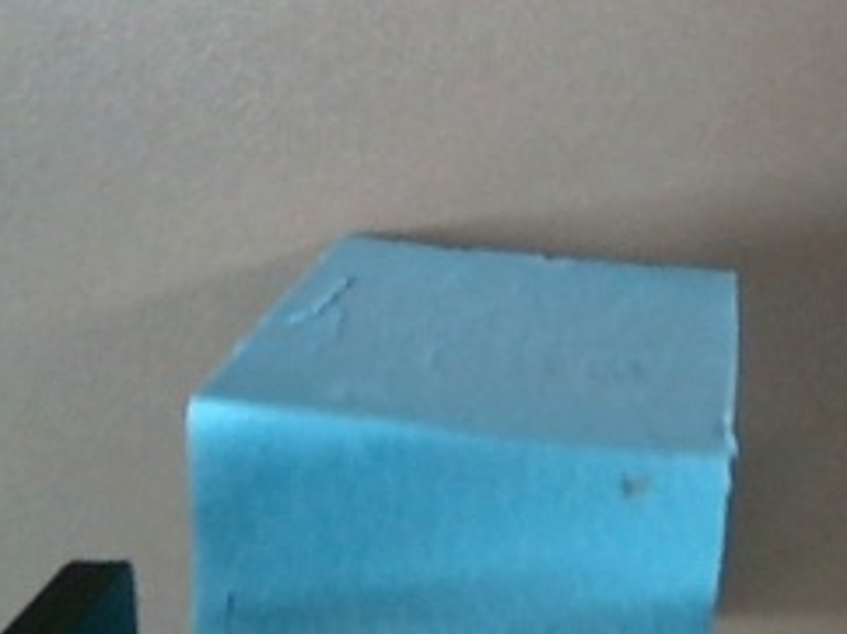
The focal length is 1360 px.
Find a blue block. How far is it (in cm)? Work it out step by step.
Position in the image: (460, 457)
Edge pixels: (199, 550), (714, 598)
Size in pixels = √((714 - 199)² + (598 - 550)²) = 517 px
Real size ≈ 5.5 cm
Distance from the camera = focal length · real size / size in pixels = 1360 · 5.5 / 517 = 14.5 cm
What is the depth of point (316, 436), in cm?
13.9
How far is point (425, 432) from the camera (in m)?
0.138
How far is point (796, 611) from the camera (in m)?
0.206
